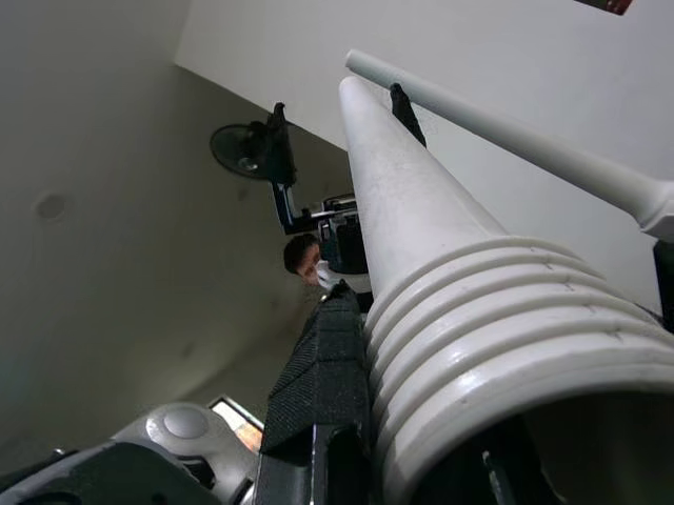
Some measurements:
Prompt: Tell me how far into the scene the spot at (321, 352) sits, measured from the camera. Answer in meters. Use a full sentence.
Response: The spot at (321, 352) is at a depth of 0.074 meters.

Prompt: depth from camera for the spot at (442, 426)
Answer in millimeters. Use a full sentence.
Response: From the lens, the spot at (442, 426) is about 66 millimeters away.

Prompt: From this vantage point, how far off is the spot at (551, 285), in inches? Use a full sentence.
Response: Measured from the camera, the spot at (551, 285) is 3.1 inches away.

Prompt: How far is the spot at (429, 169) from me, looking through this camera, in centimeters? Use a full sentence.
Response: Seen from the camera, the spot at (429, 169) lies at a depth of 13.6 centimeters.

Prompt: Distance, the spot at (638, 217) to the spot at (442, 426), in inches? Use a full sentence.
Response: The Euclidean distance from the spot at (638, 217) to the spot at (442, 426) measures 14.1 inches.

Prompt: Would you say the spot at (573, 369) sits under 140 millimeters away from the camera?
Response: yes

